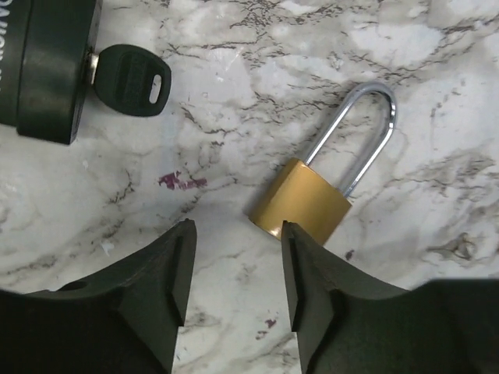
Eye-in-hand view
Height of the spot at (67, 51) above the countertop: 1.2 in
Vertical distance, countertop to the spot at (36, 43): 1.1 in
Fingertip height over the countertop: 1.2 in
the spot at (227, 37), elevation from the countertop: 0.0 in
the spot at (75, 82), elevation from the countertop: 1.2 in
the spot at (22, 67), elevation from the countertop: 1.1 in
